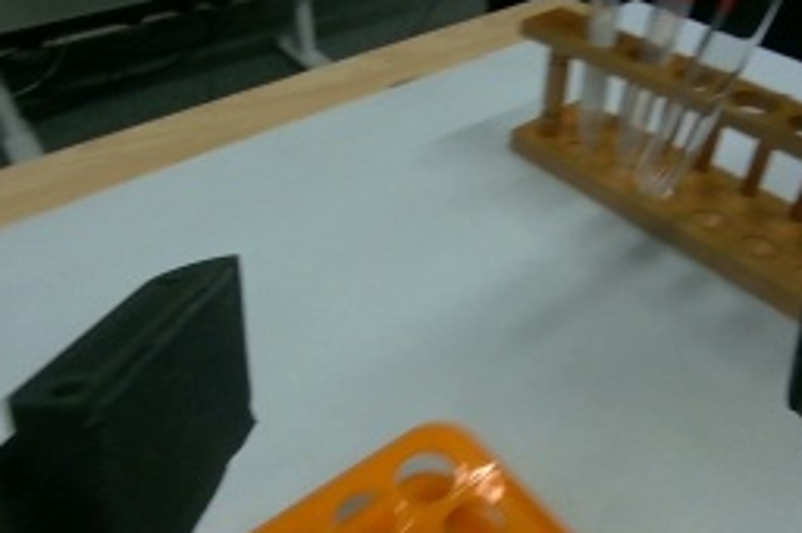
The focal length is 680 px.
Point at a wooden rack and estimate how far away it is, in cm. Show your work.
Position in the image: (759, 236)
Edge pixels: (703, 262), (772, 91)
Span in pixels = sqrt((772 - 703)^2 + (262 - 91)^2) = 184 px
Real span: about 9.0 cm
Distance from the camera = focal length * real span / span in pixels = 680 * 9.0 / 184 = 33.3 cm
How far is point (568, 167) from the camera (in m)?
0.404
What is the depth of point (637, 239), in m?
0.374
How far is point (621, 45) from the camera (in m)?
0.359
